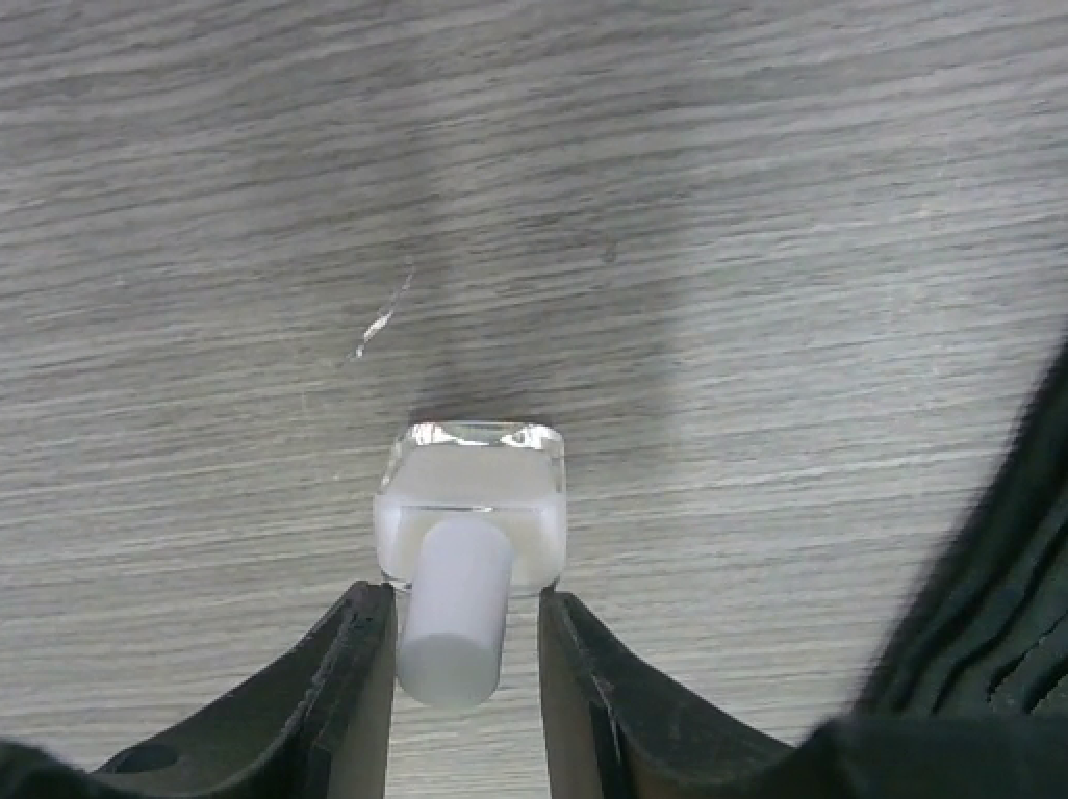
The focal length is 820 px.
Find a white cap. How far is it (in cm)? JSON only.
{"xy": [450, 646], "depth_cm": 12.5}
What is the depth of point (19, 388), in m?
0.17
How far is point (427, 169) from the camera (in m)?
0.15
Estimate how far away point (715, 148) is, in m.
0.14
